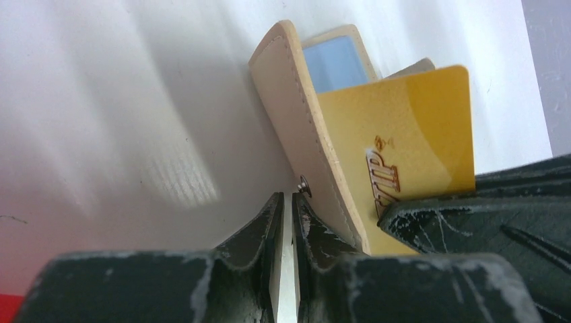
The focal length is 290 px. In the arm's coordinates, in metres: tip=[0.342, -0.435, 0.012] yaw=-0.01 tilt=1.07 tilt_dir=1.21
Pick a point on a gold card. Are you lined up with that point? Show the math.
Gold card: at (399, 119)
Spot straight below the gripper: (286, 198)
Error right in the image ≈ -0.003 m
Error up in the image ≈ 0.026 m
Image right, in the arm's axes = (cos(yaw), sin(yaw)) = (cos(-0.01), sin(-0.01)) = (1.000, -0.010)
Image up, in the arm's axes = (-sin(yaw), cos(yaw)) = (0.010, 1.000)
Move = error right * image right + error up * image up = -0.003 * (1.000, -0.010) + 0.026 * (0.010, 1.000) = (-0.003, 0.026) m
Goal = tip + move = (0.342, -0.435) + (-0.003, 0.026) = (0.339, -0.409) m
Distance to move = sqrt((-0.003)^2 + 0.026^2) = 0.026 m
Lined up (within 0.02 m)? 0.026 >= 0.02, so no
